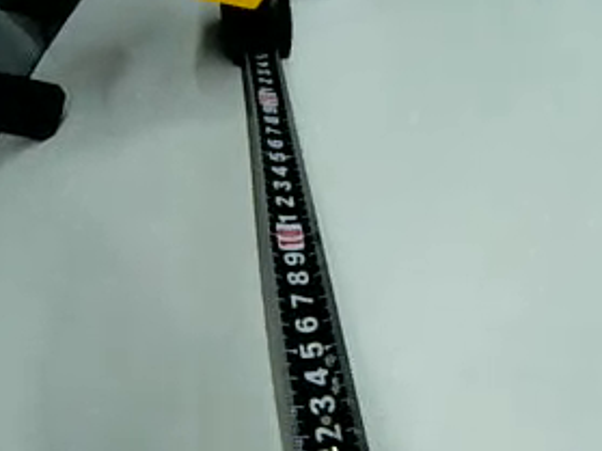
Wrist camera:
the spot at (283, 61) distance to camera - 29 centimeters
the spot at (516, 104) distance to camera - 24 centimeters
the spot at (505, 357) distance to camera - 15 centimeters
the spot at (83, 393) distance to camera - 16 centimeters
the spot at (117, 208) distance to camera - 22 centimeters
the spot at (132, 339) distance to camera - 17 centimeters
